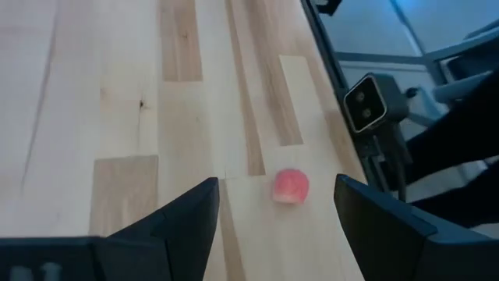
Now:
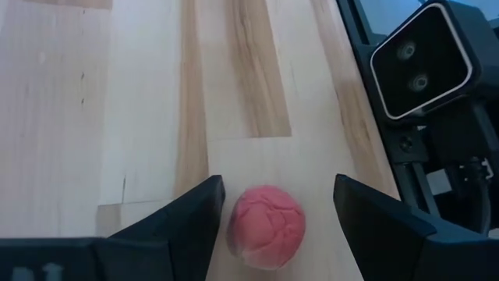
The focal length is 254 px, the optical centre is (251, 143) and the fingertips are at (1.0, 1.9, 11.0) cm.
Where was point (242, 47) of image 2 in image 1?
[272, 97]
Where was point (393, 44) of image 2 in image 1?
[353, 93]
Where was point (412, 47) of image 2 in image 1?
[363, 94]
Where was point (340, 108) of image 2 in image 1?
[328, 127]
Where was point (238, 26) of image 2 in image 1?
[269, 86]
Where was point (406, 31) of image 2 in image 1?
[359, 87]
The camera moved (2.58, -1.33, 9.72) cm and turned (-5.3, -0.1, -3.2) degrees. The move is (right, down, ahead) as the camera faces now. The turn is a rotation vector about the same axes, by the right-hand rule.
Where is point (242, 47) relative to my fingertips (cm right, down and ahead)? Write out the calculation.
Same point in image 1: (272, 97)
Lens distortion: small
With the camera's turn undone = (272, 97) rotated by (5.3, 0.1, 3.2) degrees = (276, 74)
Disparity in x = 276 - 242 = 34 px
Pixels from centre = 276 - 251 = 25 px
Depth = (focal length × move right - pixels from centre × move ahead) / disparity = (254 × 2.58 - 25 × 9.72) / 34 = (655.32 - 243) / 34 = 412.32 / 34 = 12.1 cm
Right of the camera = (x - centre x) × depth / focal length = (242 - 251) × 12.1 / 254 = -0.4 cm
Down from the camera = (y - centre y) × depth / focal length = (47 - 143) × 12.1 / 254 = -4.6 cm
From the fingertips = (right, down, depth) - fingertips = (-0.4, -4.6, 12.1) - (1.0, 1.9, 11.0) = (-1.4, -6.5, 1.1) cm
Between the fingers? no
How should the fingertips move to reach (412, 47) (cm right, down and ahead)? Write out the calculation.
Same point in image 1: (363, 94)
Lens distortion: small
With the camera's turn undone = (363, 94) rotated by (5.3, 0.1, 3.2) degrees = (369, 76)
Disparity in x = 369 - 412 = -43 px
Pixels from centre = 369 - 251 = 118 px
Depth = (focal length × move right - pixels from centre × move ahead) / disparity = (254 × 2.58 - 118 × 9.72) / (-43) = (655.32 - 1146.96) / (-43) = -491.64 / (-43) = 11.4 cm
Right of the camera = (x - centre x) × depth / focal length = (412 - 251) × 11.4 / 254 = 7.2 cm
Down from the camera = (y - centre y) × depth / focal length = (47 - 143) × 11.4 / 254 = -4.3 cm
From the fingertips = (right, down, depth) - fingertips = (7.2, -4.3, 11.4) - (1.0, 1.9, 11.0) = (6.2, -6.2, 0.4) cm
Between the fingers? no
